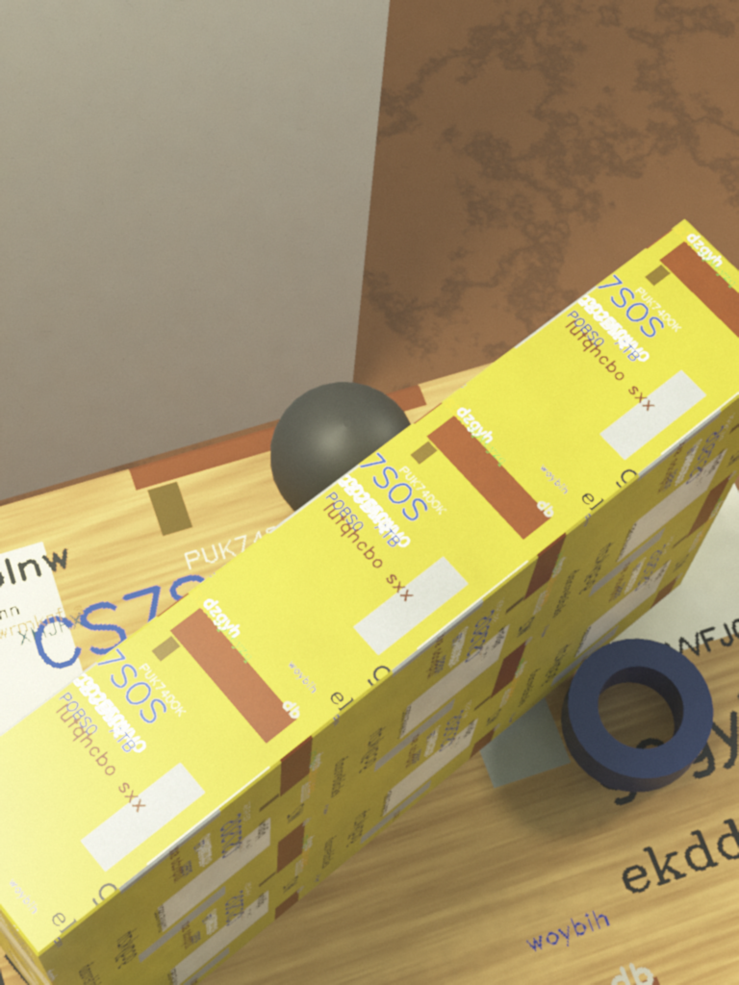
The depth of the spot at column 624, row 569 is 67.3 cm.
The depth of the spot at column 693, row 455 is 60.7 cm.
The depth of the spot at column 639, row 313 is 59.7 cm.
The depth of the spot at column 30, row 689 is 75.0 cm.
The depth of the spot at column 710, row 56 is 173.9 cm.
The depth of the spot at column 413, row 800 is 73.0 cm.
